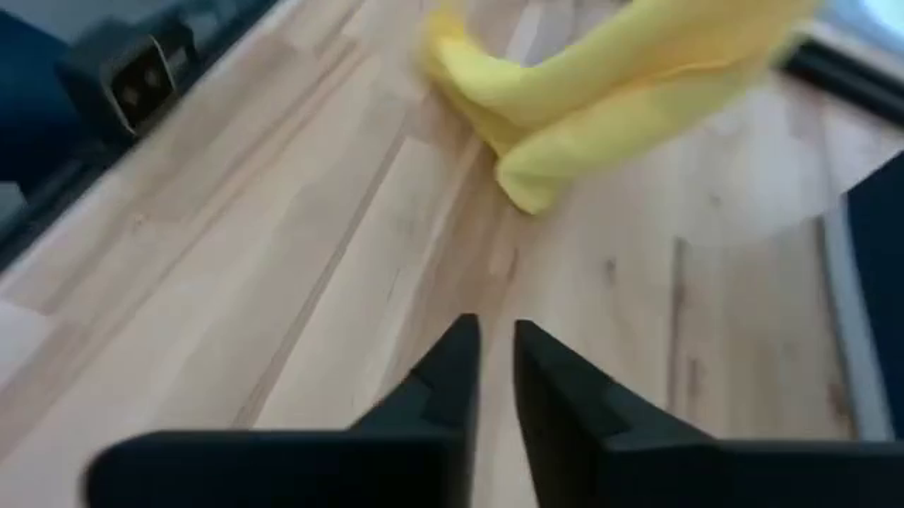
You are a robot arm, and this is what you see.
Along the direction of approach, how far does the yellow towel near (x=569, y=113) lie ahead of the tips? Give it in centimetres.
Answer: 19.8cm
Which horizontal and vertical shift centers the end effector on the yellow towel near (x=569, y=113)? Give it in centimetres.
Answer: right by 5.9cm, up by 3.9cm
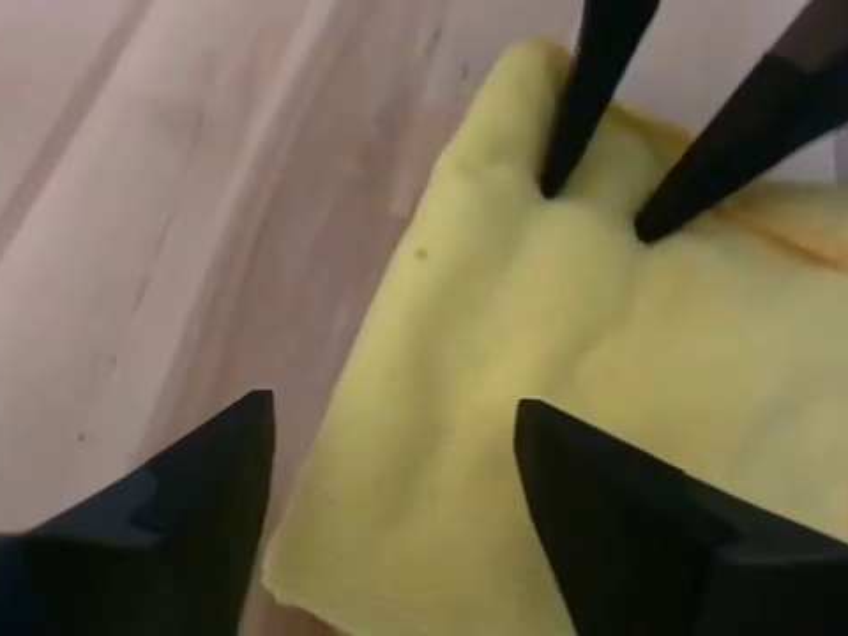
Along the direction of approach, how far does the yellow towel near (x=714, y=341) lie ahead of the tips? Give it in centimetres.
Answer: 4.5cm
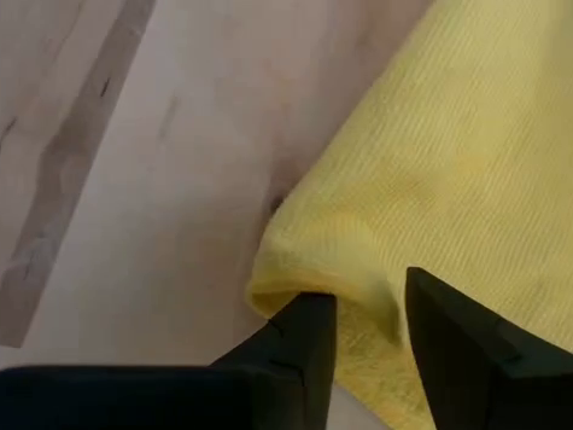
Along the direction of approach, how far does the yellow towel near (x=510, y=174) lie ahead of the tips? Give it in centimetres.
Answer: 3.8cm
